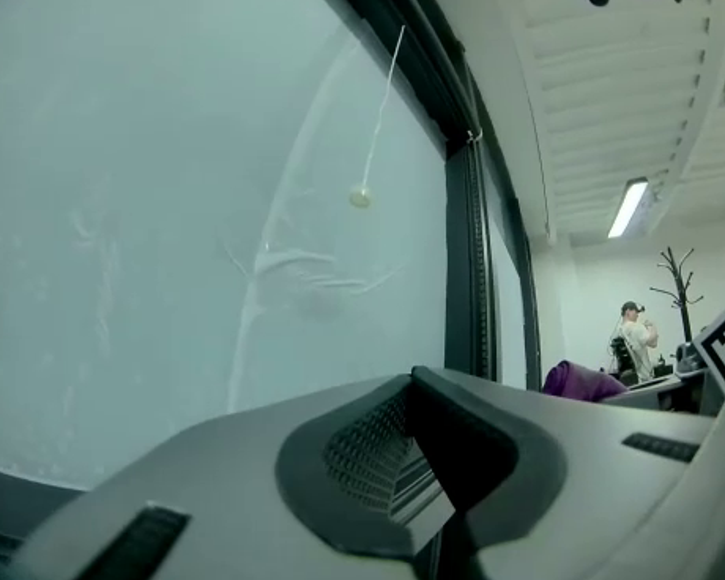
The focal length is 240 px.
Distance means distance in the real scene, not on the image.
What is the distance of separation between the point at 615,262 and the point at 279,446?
3.641 meters

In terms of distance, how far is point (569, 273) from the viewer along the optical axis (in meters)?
2.228

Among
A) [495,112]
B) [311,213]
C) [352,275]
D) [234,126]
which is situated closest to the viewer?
[234,126]

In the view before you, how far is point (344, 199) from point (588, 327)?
125.41 inches

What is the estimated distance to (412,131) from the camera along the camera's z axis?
418 millimetres

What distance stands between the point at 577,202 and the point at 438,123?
2.589 m

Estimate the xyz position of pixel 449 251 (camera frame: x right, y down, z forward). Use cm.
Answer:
(19.1, -8.3, 49.1)

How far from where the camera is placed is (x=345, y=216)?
276mm

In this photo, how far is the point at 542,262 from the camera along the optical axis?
7.922 ft

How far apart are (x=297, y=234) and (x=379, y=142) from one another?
8.79 inches

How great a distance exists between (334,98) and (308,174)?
136 mm

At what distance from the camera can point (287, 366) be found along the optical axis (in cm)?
21.0

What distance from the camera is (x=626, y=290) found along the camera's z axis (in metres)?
1.807

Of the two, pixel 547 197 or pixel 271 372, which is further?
pixel 547 197

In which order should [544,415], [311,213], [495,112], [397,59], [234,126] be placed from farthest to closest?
[495,112] → [397,59] → [311,213] → [234,126] → [544,415]

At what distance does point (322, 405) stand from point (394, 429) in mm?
36

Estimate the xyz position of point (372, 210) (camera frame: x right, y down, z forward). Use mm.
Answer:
(12, -108, 313)

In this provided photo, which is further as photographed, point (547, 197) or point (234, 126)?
point (547, 197)

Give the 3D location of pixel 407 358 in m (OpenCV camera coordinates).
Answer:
(0.065, 0.103, 0.348)

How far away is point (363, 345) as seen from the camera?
28.3cm

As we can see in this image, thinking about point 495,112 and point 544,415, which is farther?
point 495,112

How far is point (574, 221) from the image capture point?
2.141 meters

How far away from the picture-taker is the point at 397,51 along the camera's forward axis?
35.0cm
